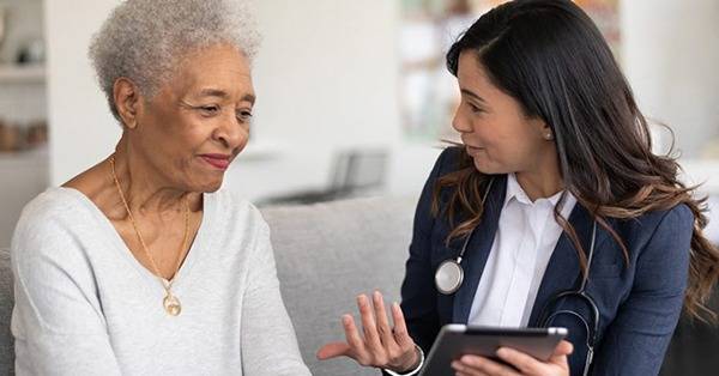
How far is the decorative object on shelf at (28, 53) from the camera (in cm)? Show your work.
Edges: (15, 54), (45, 53)
True size ≈ 18.6 cm
Apparent size = √((45 − 15)² + (54 − 53)²) = 30 px
Focal length ≈ 1120 px
Depth = focal length × true size ÷ apparent size = 1120 × 18.6 ÷ 30 = 694.4 cm
